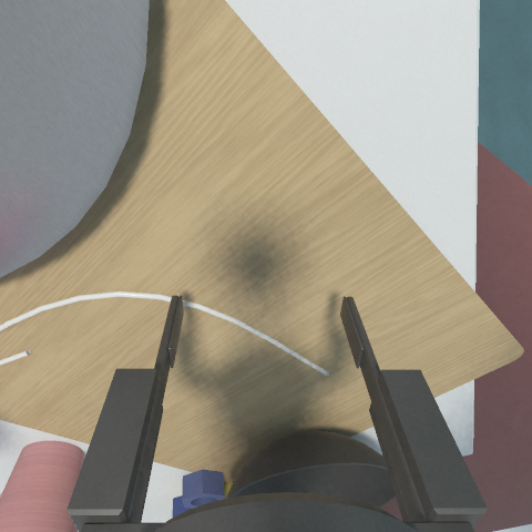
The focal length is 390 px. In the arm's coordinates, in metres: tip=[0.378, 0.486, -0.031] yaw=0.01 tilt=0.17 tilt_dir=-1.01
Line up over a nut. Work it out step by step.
Nut: at (202, 488)
Spot straight below the gripper: (256, 270)
Gap right in the picture: about -0.043 m
Gap up in the picture: about -0.248 m
Picture right, in the arm's axes = (cos(yaw), sin(yaw)) = (cos(0.01), sin(0.01)) = (1.000, 0.010)
Picture up, in the arm's axes = (-sin(yaw), cos(yaw)) = (-0.010, 1.000)
Move = gap right * picture right + gap up * picture up = -0.043 * (1.000, 0.010) + (-0.248) * (-0.010, 1.000) = (-0.041, -0.248) m
New position = tip + move = (0.378, 0.486) + (-0.041, -0.248) = (0.337, 0.238) m
Distance to move = sqrt((-0.041)^2 + (-0.248)^2) = 0.251 m
Already lined up (within 0.02 m)? 0.251 >= 0.02, so no
